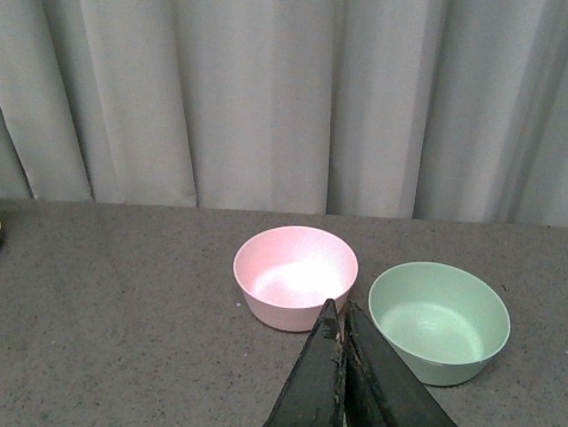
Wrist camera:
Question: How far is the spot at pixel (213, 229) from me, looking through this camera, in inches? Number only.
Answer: 22.8

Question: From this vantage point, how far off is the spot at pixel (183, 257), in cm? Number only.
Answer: 53.5

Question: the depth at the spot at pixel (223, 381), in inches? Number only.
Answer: 15.5

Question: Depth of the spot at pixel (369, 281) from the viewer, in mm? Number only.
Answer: 500

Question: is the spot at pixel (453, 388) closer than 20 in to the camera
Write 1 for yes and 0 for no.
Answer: 1

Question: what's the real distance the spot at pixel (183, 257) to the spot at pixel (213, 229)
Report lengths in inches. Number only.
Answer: 2.4

